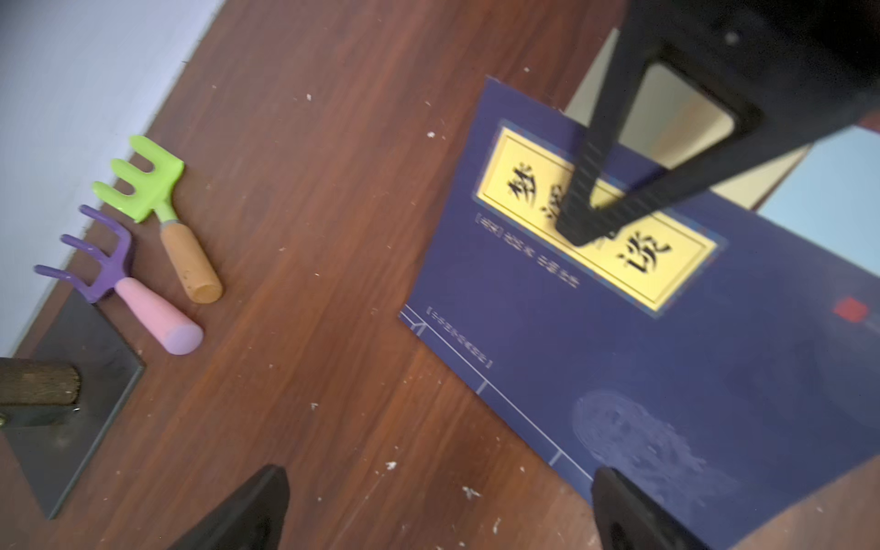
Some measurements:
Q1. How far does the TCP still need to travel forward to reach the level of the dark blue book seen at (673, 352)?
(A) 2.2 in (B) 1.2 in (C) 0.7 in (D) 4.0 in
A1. (B)

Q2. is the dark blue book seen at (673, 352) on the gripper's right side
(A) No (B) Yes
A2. (B)

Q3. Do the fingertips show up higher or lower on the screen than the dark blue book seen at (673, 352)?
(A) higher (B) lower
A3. (B)

